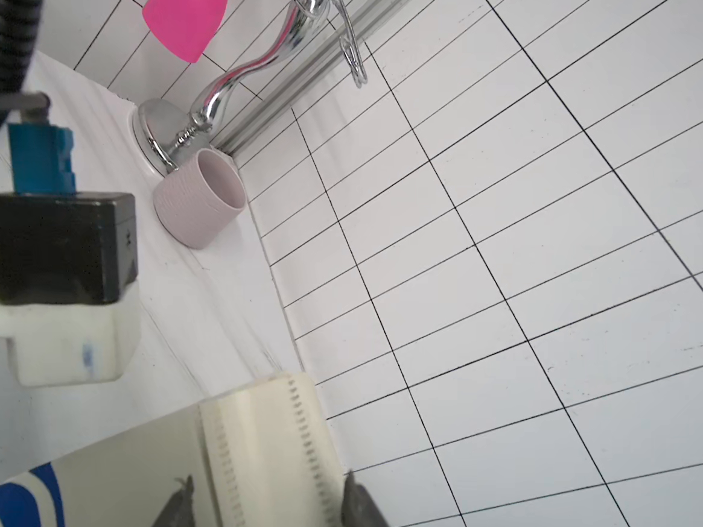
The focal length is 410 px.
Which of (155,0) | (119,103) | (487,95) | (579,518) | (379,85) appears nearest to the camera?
(155,0)

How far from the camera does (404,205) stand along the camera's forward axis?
0.640 metres

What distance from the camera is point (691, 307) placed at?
1.619 feet

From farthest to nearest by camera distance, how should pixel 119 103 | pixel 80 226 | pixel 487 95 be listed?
pixel 487 95 > pixel 119 103 > pixel 80 226

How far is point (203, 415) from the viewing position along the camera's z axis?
87 millimetres

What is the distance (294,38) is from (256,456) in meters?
0.528

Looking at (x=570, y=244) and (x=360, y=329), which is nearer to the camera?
(x=570, y=244)

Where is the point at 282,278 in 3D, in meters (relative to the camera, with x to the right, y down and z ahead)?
(-0.127, 0.025, 0.708)

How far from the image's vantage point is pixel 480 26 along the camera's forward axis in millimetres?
642

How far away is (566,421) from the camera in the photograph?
1.693ft

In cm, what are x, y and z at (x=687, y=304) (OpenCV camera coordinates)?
(33.3, 4.1, 49.6)

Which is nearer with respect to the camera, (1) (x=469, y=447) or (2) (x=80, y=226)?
(2) (x=80, y=226)

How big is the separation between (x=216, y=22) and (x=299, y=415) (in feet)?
1.702

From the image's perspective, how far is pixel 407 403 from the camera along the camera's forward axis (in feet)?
1.931

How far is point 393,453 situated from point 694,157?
46.6 centimetres

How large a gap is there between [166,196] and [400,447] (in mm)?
450

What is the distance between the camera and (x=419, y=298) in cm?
60.7

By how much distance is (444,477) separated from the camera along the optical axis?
1.822 feet

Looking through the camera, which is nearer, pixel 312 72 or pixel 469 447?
pixel 469 447

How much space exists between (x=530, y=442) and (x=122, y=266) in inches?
21.33

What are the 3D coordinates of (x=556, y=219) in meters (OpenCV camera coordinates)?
(0.239, -0.049, 0.557)

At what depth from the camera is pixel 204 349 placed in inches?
18.10

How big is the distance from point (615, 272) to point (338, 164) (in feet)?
1.295
